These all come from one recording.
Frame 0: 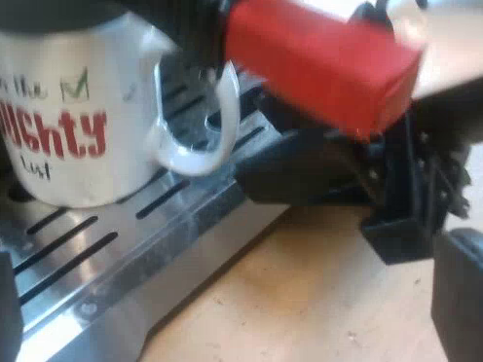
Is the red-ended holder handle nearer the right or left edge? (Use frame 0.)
Right
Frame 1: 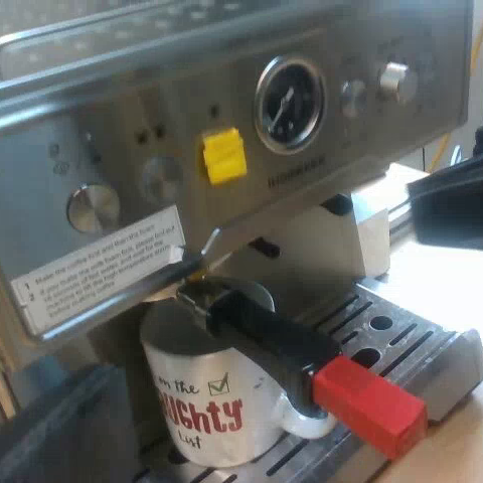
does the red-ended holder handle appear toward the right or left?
Right
